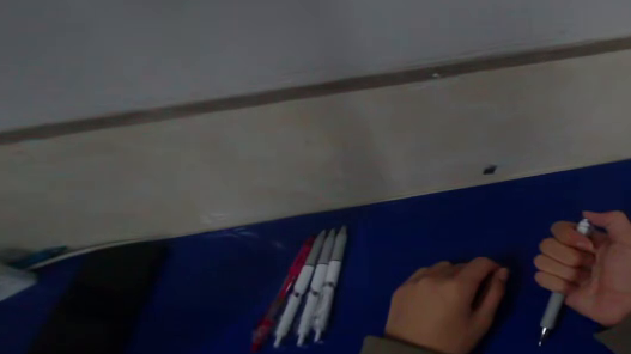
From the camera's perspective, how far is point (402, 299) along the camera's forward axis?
303mm

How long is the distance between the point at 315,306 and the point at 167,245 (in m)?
0.219

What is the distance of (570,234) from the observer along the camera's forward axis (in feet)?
0.900

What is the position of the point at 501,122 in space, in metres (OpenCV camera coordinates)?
(0.171, -0.070, 0.342)

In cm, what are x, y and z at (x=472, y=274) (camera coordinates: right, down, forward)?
(11.9, 10.3, 28.6)

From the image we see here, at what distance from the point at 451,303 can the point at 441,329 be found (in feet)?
0.080

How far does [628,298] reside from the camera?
0.730 ft

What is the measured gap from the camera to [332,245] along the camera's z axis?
420mm

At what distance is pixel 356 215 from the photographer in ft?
1.471

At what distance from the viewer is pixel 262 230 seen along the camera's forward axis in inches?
18.91

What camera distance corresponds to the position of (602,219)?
262 mm

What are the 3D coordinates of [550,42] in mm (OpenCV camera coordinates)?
(181, -147, 275)

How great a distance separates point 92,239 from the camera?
549 mm

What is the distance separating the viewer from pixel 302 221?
1.544ft
